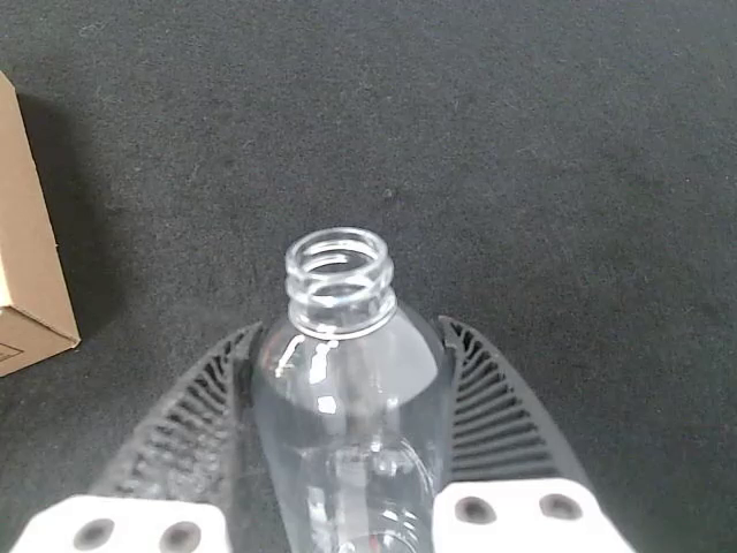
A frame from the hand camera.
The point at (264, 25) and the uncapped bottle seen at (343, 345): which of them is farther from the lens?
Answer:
point at (264, 25)
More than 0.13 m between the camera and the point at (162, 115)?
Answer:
yes
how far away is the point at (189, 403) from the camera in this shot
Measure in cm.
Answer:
10.6
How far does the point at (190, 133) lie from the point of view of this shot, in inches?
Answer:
10.7
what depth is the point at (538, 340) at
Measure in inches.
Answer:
9.0
